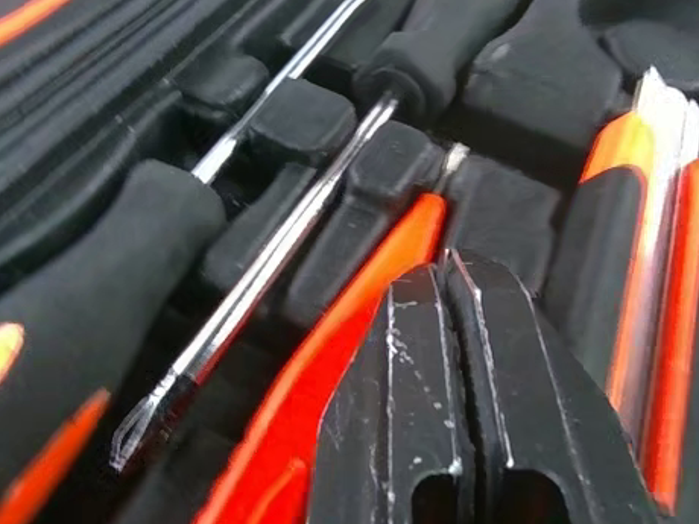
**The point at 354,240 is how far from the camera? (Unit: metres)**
0.108 m

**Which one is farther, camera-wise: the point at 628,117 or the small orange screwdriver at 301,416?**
The point at 628,117

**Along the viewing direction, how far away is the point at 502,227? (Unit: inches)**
4.4 in

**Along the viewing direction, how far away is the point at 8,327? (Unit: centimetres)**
8.4 cm

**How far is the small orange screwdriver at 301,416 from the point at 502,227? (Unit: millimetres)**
52 mm

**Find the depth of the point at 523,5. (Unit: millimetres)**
164 mm

